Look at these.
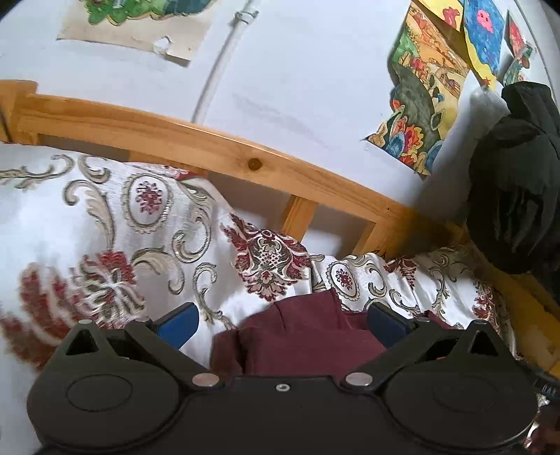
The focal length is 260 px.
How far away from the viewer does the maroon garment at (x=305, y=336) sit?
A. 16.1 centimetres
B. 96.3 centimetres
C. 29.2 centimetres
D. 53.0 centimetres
C. 29.2 centimetres

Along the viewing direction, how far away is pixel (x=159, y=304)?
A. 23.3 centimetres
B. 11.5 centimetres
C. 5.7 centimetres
A. 23.3 centimetres

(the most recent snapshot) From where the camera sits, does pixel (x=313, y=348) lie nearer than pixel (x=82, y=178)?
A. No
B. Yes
A. No

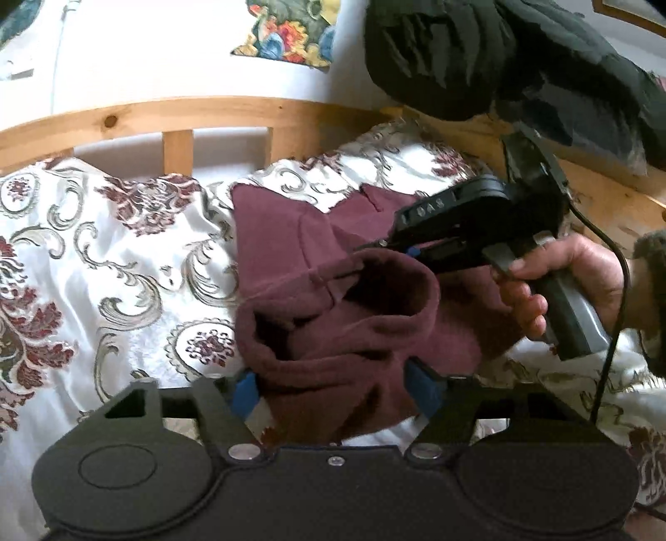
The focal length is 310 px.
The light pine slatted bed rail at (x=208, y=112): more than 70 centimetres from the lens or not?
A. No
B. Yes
A. No

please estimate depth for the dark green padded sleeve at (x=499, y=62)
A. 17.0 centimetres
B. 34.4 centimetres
B. 34.4 centimetres

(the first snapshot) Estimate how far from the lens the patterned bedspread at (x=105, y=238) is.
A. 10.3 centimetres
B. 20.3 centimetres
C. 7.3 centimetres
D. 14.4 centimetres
B. 20.3 centimetres

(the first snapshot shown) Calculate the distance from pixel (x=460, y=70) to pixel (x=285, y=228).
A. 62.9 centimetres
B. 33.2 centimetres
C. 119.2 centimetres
A. 62.9 centimetres

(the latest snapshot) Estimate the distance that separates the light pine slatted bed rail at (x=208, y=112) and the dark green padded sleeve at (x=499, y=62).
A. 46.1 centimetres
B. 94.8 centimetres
A. 46.1 centimetres

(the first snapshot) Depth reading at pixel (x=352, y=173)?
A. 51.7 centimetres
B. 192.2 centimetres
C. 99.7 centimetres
A. 51.7 centimetres

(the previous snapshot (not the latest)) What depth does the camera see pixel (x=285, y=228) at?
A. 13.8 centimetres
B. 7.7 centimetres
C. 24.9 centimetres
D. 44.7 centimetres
D. 44.7 centimetres

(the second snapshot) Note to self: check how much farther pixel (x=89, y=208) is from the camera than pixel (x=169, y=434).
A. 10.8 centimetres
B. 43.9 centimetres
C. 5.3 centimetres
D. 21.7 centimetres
D. 21.7 centimetres

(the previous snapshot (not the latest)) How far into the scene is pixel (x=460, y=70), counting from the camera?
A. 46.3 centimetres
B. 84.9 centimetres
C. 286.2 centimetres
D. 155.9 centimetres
A. 46.3 centimetres

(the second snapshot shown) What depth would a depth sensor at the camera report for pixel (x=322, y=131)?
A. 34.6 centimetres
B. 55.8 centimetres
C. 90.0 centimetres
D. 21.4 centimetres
B. 55.8 centimetres

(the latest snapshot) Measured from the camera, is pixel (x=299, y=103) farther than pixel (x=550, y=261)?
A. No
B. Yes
B. Yes

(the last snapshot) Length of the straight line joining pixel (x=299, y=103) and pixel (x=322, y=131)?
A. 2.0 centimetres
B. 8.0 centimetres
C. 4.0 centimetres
B. 8.0 centimetres

